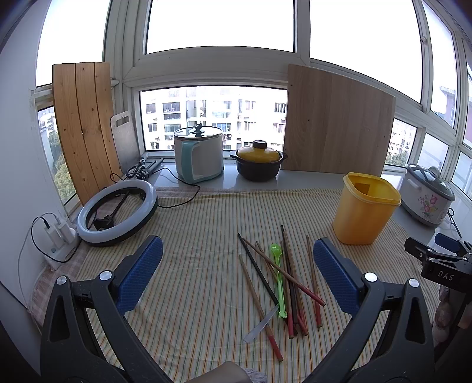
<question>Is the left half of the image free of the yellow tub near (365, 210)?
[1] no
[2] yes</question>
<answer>[2]</answer>
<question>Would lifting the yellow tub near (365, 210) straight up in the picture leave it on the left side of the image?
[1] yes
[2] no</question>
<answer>[2]</answer>
